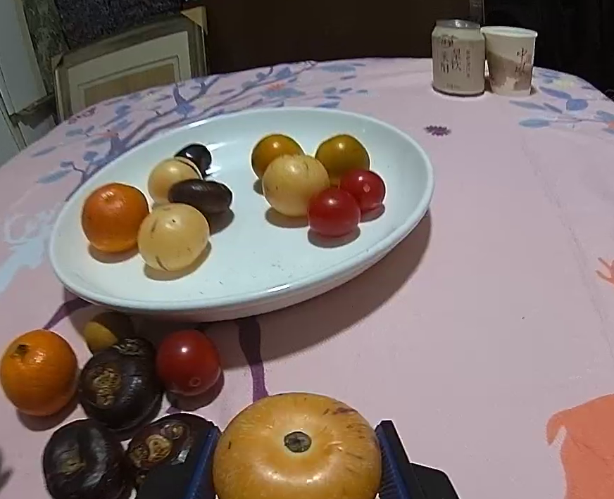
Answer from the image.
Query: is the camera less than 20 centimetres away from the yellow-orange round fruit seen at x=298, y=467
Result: Yes.
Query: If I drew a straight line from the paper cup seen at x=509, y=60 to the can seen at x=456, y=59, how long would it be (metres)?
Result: Straight-line distance, the paper cup seen at x=509, y=60 to the can seen at x=456, y=59: 0.068 metres.
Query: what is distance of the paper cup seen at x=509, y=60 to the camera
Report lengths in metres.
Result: In this image, the depth of the paper cup seen at x=509, y=60 is roughly 0.451 metres.
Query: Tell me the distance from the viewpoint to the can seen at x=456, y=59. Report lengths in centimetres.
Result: The can seen at x=456, y=59 lies at roughly 45.8 centimetres from the camera.
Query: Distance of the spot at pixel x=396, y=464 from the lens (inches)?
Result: The spot at pixel x=396, y=464 has a depth from the camera of 3.5 inches.
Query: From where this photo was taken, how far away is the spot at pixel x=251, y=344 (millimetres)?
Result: From where the picture was taken, the spot at pixel x=251, y=344 is about 208 millimetres away.
